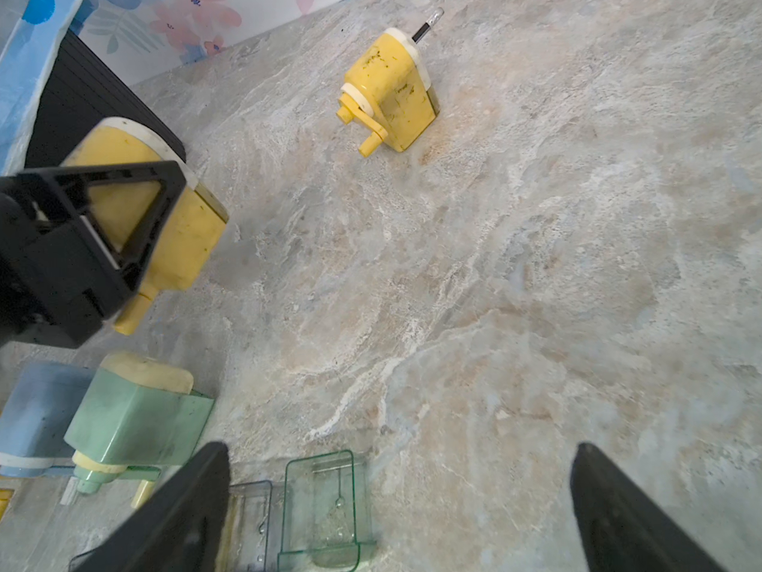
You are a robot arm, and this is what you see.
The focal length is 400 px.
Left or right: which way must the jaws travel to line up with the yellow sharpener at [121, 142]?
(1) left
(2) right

(1)

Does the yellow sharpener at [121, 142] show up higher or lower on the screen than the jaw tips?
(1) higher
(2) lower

(1)

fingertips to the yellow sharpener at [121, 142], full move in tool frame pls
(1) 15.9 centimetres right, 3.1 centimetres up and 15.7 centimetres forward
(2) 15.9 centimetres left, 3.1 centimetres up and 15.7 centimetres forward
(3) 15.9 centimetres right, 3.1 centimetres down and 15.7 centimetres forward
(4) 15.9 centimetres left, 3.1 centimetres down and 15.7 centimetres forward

(2)

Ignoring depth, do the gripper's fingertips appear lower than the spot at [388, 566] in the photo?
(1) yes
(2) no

(2)

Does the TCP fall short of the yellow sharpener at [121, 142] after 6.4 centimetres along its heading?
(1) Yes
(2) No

(1)

